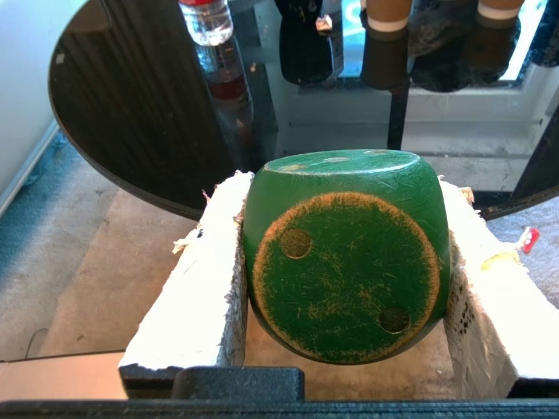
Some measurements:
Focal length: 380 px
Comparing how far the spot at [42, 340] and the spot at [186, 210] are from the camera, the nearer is the spot at [186, 210].
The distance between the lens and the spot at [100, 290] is thirty-four inches.
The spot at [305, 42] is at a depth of twenty-two inches.
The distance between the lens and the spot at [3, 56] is thirty-three inches.
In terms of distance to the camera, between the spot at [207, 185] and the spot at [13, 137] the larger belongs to the spot at [13, 137].
